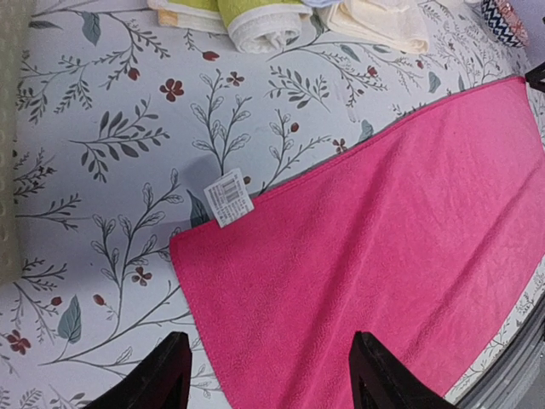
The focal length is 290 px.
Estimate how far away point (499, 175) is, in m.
0.29
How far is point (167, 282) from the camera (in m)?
0.17
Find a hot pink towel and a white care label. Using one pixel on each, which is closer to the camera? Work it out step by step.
Hot pink towel: at (410, 240), depth ≈ 22.6 cm
White care label: at (227, 198), depth ≈ 18.1 cm
Depths: 18.1 < 22.6
Closer: white care label
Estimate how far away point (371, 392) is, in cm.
7.4
